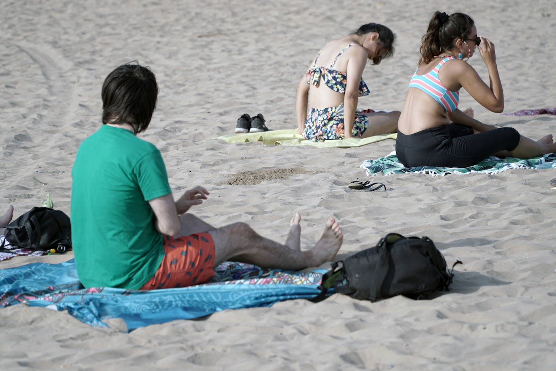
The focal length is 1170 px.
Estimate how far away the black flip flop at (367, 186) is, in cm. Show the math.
Edge pixels: (348, 185), (385, 186)
True size parallel to the image plane ≈ 31.6 cm
Apparent size = √((385 − 348)² + (186 − 185)²) = 37 px
Depth = focal length × true size ÷ apparent size = 1170 × 31.6 ÷ 37 = 999.2 cm
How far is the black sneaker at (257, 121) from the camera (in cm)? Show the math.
Edge pixels: (249, 129), (268, 129)
True size parallel to the image plane ≈ 23.6 cm
Apparent size = 268 − 249 = 19 px
Depth = focal length × true size ÷ apparent size = 1170 × 23.6 ÷ 19 = 1453.3 cm
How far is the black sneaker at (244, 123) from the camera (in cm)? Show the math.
Edge pixels: (244, 113), (244, 133)
True size parallel to the image plane ≈ 23.7 cm
Apparent size = 133 − 113 = 20 px
Depth = focal length × true size ÷ apparent size = 1170 × 23.7 ÷ 20 = 1386.5 cm
